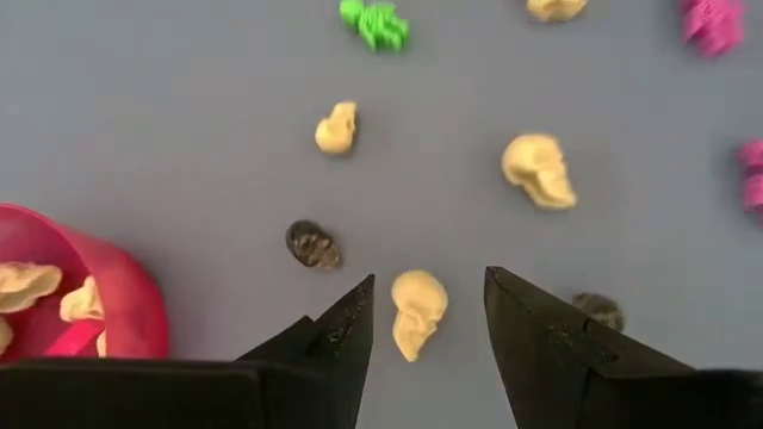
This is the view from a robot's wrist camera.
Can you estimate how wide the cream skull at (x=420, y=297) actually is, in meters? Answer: Around 0.017 meters across.
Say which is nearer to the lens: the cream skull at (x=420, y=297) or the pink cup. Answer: The closer one is the cream skull.
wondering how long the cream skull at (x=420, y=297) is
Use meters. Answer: 0.029 meters end to end.
